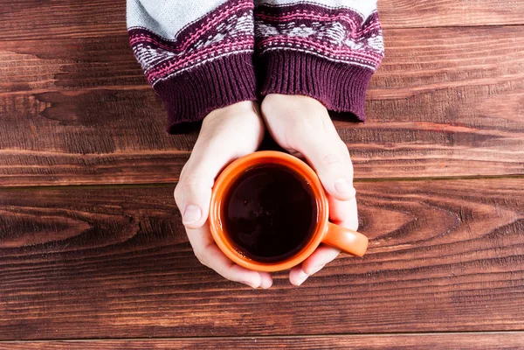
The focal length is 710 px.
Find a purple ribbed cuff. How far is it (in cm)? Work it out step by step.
Position in the image: (315, 80)
Endpoints: (258, 64), (365, 94)
Size in the image = √((365 - 258)² + (94 - 64)²) = 111 px
Real size ≈ 9.3 cm
Depth = focal length · real size / size in the image = 710 · 9.3 / 111 = 59.5 cm
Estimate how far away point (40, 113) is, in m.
0.645
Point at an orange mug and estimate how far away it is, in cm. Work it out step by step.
Position in the image: (322, 213)
Endpoints: (214, 187), (366, 247)
Size in the image = √((366 - 214)² + (247 - 187)²) = 163 px
Real size ≈ 12.1 cm
Depth = focal length · real size / size in the image = 710 · 12.1 / 163 = 52.7 cm
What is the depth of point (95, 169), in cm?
63.7
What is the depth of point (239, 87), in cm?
58.3
